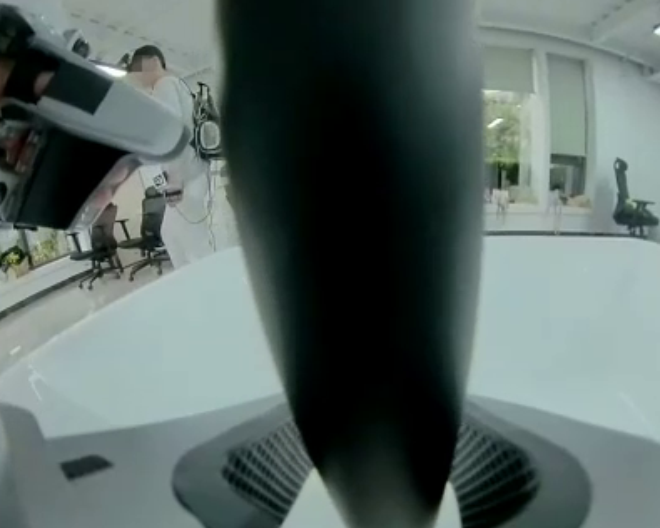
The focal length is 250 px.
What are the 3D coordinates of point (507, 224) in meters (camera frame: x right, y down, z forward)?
(2.258, -0.521, 2.706)

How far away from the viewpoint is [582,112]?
1959 millimetres

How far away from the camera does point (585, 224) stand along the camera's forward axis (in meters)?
2.305

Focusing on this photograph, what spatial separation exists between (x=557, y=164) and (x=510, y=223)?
107.7 centimetres

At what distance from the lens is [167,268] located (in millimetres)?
2941

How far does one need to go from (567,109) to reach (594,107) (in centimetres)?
38.8

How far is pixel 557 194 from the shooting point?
2.392 m

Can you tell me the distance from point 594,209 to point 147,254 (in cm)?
594.6

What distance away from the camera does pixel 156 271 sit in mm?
2989

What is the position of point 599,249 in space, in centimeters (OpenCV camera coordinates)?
(70.9, -4.0, 43.8)

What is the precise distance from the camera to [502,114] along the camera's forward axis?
2.410m

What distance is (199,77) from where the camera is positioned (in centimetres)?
300.1

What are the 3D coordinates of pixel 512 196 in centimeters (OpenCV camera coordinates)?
(237.5, -92.1, 271.2)

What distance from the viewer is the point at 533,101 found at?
7.174 feet

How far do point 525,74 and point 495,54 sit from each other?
466mm

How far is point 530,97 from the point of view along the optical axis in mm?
2190
